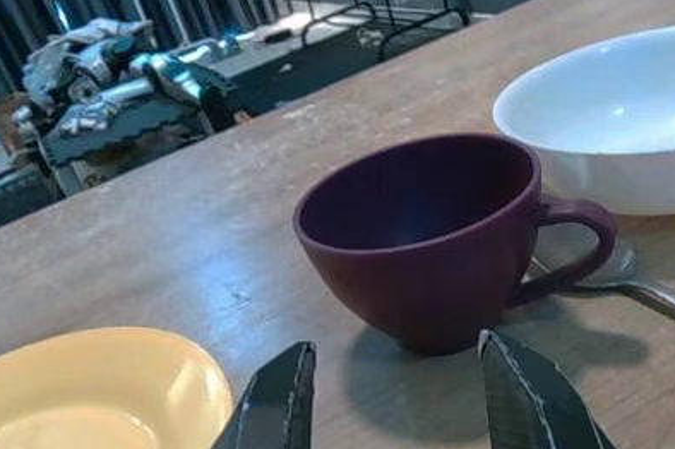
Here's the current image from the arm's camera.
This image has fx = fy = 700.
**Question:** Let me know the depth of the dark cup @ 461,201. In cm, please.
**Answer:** Relative to the camera, the dark cup @ 461,201 sits at a depth of 30.1 centimetres.

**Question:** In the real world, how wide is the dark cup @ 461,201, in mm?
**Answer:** The physical width of the dark cup @ 461,201 comes out to 84 millimetres.

